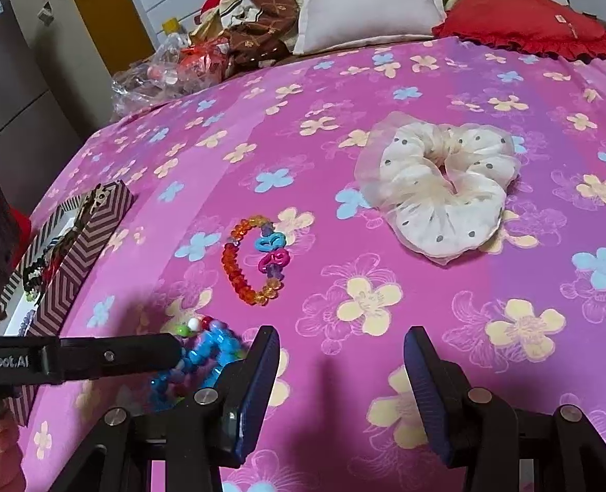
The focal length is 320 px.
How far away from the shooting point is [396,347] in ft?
0.509

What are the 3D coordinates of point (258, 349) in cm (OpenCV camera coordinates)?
(-1.5, 3.4, 10.2)

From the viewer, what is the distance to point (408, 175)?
196 millimetres

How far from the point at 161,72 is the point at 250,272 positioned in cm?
98.1

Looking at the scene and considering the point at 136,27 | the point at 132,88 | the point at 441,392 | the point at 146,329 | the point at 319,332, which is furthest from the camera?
the point at 136,27

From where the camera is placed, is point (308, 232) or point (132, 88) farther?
point (132, 88)

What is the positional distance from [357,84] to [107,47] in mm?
1394

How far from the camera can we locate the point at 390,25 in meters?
0.628

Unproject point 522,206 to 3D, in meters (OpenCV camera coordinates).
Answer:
(0.151, -0.028, 0.182)

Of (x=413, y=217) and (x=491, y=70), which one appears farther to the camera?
(x=491, y=70)

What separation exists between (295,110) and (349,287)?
11.50 inches

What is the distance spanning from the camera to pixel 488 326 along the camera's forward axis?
14.2 cm

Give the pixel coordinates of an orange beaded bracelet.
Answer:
[256,260]

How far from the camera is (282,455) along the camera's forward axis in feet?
0.443

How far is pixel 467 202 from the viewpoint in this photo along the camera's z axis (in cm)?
17.1

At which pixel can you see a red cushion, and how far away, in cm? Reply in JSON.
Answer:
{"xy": [530, 22], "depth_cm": 35.2}

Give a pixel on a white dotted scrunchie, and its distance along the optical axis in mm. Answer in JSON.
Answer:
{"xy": [442, 185], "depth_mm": 185}

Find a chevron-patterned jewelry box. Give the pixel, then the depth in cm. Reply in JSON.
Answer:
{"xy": [74, 253], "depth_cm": 29.7}

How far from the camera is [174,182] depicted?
0.376m

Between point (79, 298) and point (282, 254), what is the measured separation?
254mm

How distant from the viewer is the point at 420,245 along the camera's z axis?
0.584 ft
